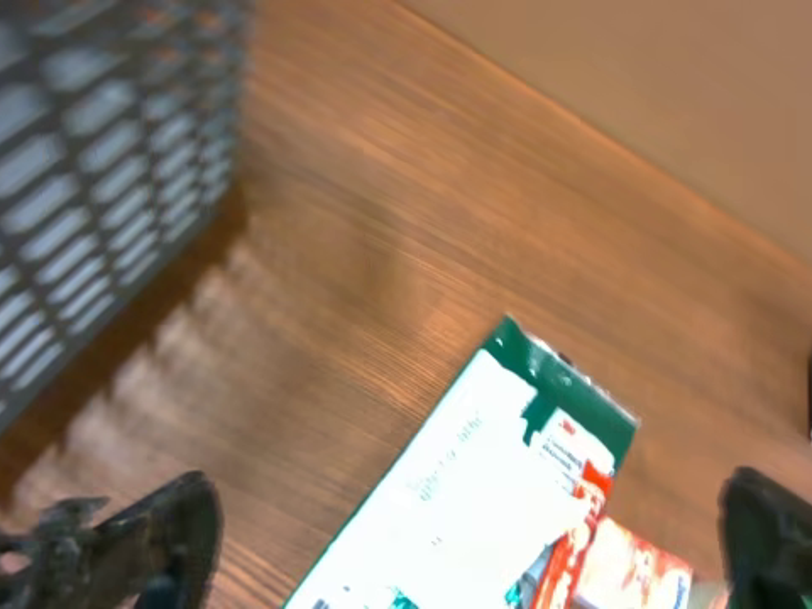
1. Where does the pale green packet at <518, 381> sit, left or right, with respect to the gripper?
Right.
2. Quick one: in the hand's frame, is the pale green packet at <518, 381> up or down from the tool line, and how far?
159 mm down.
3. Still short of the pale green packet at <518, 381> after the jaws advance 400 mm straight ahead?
Nope.
